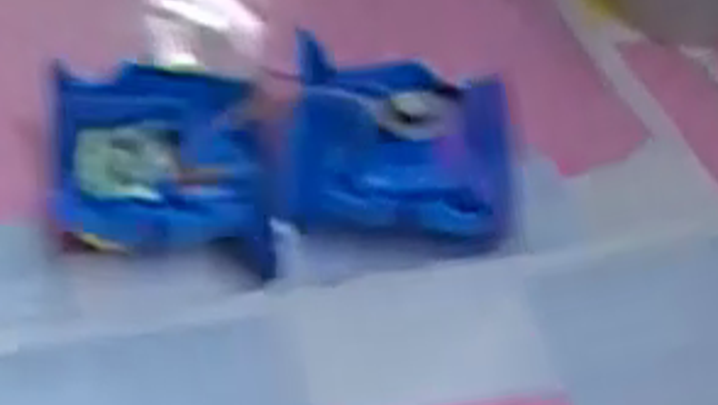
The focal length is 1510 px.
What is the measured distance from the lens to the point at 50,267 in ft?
1.686

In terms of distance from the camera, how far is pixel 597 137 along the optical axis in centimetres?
61.6

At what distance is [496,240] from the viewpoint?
1.754ft

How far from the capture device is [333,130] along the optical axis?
0.543 meters

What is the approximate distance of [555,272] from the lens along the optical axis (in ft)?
1.738

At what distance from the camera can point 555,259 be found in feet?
1.746

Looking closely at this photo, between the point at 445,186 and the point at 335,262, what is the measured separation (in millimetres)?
48

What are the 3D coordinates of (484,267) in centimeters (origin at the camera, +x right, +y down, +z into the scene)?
(4.4, 2.3, 53.0)

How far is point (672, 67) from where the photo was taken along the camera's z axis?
66.7 cm

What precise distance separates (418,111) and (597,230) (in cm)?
7.7

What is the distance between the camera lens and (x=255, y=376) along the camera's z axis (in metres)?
0.485

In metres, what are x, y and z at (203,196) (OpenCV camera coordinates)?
(-0.051, -0.002, 0.503)

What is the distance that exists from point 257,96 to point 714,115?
0.212 metres

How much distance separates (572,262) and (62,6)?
31.9 cm

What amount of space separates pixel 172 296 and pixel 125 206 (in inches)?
1.35

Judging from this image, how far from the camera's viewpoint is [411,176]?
21.06 inches

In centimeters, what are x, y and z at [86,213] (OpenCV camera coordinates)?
(-9.1, 0.4, 50.9)
